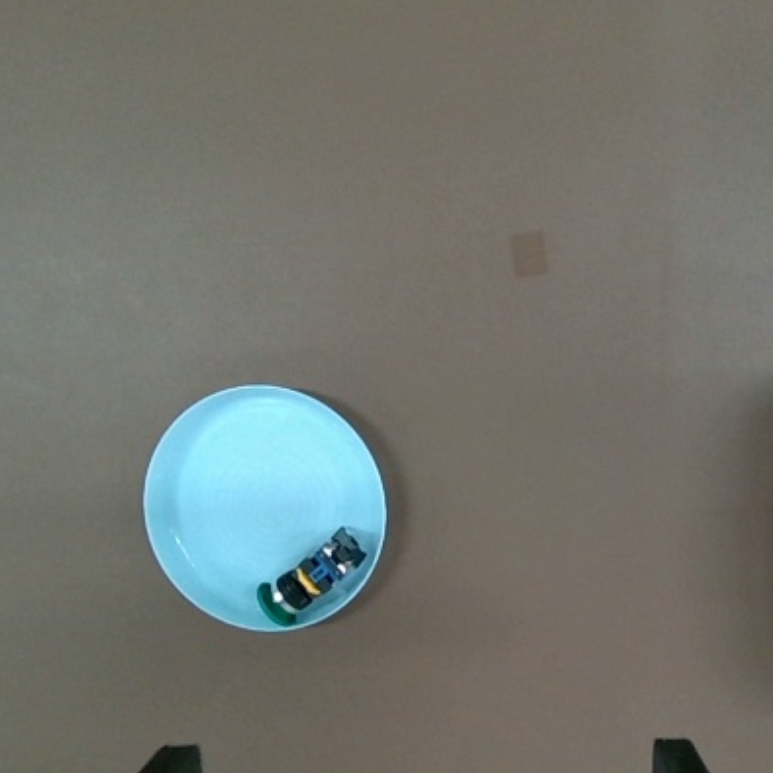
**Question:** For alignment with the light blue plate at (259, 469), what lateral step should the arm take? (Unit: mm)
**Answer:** 158 mm to the left, more or less.

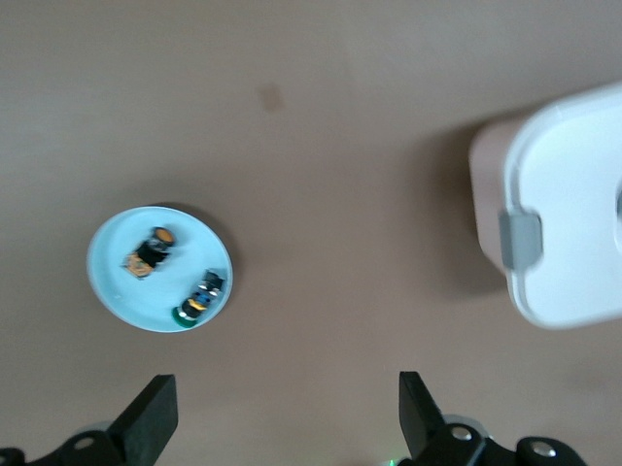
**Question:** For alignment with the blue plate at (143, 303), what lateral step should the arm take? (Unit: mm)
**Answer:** 235 mm to the left, more or less.

